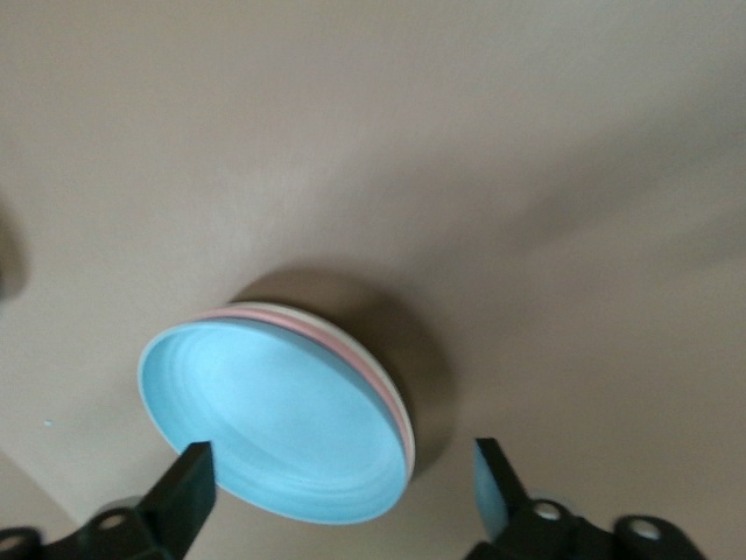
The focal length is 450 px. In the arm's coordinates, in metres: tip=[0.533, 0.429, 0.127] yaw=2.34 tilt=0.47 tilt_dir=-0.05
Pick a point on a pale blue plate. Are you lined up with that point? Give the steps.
Pale blue plate: at (304, 436)
Where the gripper would land: (427, 300)
Gap right in the image ≈ -0.078 m
Gap up in the image ≈ -0.108 m
Image right, in the arm's axes = (cos(yaw), sin(yaw)) = (cos(2.34), sin(2.34)) = (-0.696, 0.718)
Image up, in the arm's axes = (-sin(yaw), cos(yaw)) = (-0.718, -0.696)
Move = gap right × image right + gap up × image up = -0.078 × (-0.696, 0.718) + (-0.108) × (-0.718, -0.696) = (0.132, 0.019) m
New position = tip + move = (0.533, 0.429) + (0.132, 0.019) = (0.665, 0.448) m
Length of the move = √(0.132² + 0.019²) = 0.133 m
Lined up (within 0.02 m)? 0.133 ≥ 0.02, so no
